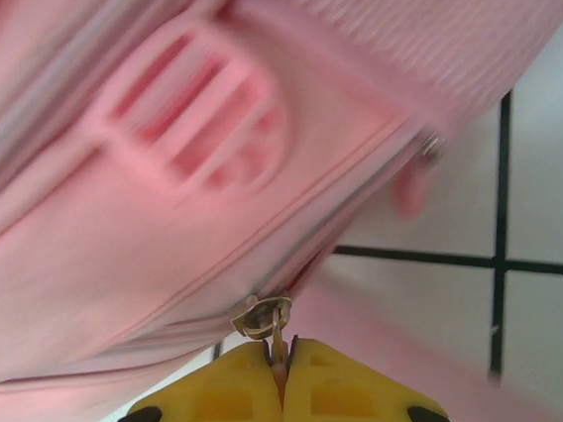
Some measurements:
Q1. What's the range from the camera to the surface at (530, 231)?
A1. 13.1 cm.

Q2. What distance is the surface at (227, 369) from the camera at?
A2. 7.7 cm.

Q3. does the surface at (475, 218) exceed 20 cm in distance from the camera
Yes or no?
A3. No.

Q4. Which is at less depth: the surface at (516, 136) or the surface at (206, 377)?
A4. The surface at (206, 377).

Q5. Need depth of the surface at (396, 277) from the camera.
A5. 14.1 cm.

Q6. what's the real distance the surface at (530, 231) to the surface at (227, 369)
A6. 11.1 cm.

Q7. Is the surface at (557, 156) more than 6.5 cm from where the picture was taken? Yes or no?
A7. Yes.

